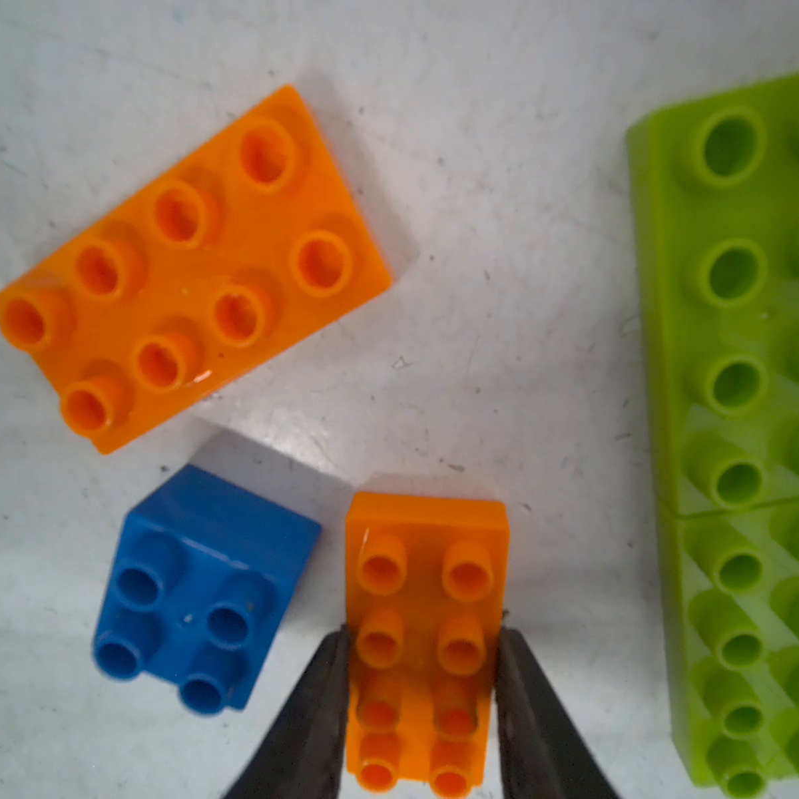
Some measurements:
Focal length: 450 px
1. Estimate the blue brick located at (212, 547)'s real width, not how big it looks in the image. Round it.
3 centimetres
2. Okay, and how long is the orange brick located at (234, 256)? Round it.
6 centimetres
